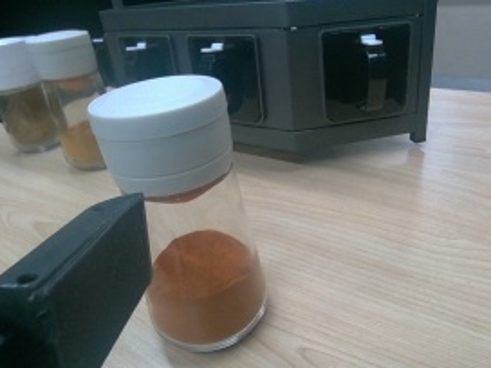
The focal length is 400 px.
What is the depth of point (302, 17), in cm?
35.7
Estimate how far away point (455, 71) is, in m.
1.641
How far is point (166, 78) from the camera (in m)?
0.208
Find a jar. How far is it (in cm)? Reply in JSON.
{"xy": [159, 118], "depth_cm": 16.3}
